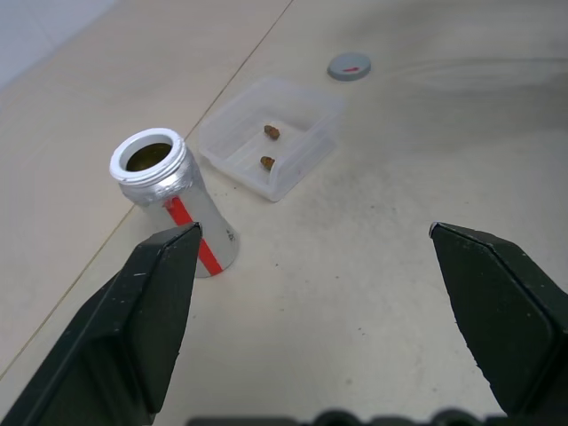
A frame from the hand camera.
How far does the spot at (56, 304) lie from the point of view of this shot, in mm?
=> 275 mm
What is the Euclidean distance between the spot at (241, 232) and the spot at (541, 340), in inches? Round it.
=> 9 in
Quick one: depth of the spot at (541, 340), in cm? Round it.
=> 6 cm
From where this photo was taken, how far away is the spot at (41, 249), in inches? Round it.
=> 12 in
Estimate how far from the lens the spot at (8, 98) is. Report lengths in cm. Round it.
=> 50 cm
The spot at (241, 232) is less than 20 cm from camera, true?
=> no
